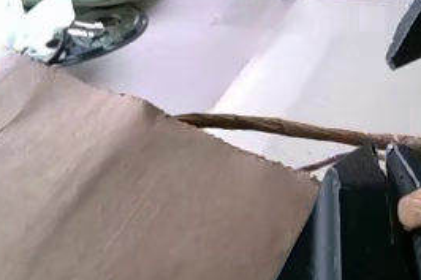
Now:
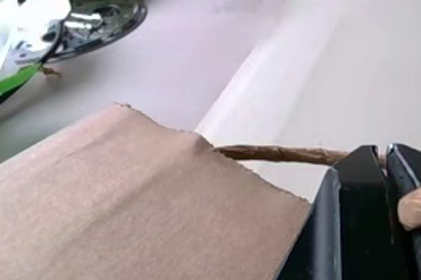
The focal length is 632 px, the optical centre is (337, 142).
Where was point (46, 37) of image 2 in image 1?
[50, 43]
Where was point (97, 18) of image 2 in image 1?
[99, 27]
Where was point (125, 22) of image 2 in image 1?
[127, 32]
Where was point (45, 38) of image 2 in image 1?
[49, 45]
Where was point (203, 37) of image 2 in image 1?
[202, 47]
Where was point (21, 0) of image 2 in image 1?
[27, 8]
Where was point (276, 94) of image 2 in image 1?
[272, 104]
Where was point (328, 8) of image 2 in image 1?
[324, 24]
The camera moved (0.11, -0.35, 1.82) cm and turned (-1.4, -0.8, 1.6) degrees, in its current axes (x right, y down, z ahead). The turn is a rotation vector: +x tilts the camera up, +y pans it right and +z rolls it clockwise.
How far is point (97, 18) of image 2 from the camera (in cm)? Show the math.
Same point in image 1: (99, 27)
Lens distortion: small
Without the rotation = (99, 27) rotated by (1.4, 0.8, -1.6) degrees = (105, 18)
Parallax in x = 105 - 97 = 8 px, too small to triangulate
Depth by eye ≈ 60.7 cm
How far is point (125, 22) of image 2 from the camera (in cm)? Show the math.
Same point in image 1: (127, 32)
Lens distortion: small
Without the rotation = (127, 32) rotated by (1.4, 0.8, -1.6) degrees = (133, 22)
Parallax in x = 133 - 125 = 8 px, too small to triangulate
Depth by eye ≈ 61.2 cm
